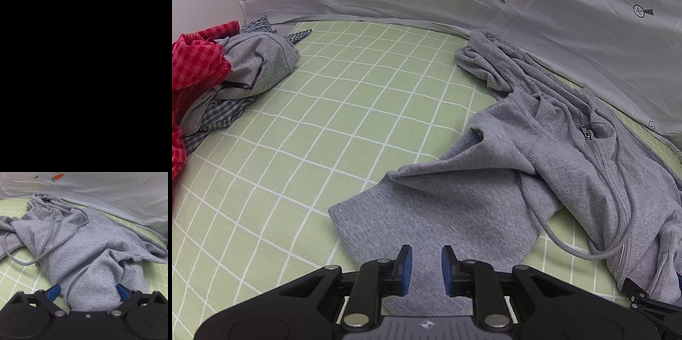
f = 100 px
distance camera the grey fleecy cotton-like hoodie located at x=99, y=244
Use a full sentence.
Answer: The estimated depth of the grey fleecy cotton-like hoodie located at x=99, y=244 from the camera is 14.8 cm.
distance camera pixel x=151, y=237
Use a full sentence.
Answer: The estimated depth of pixel x=151, y=237 from the camera is 39.7 cm.
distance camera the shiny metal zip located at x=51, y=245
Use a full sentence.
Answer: The estimated depth of the shiny metal zip located at x=51, y=245 from the camera is 14.8 cm.
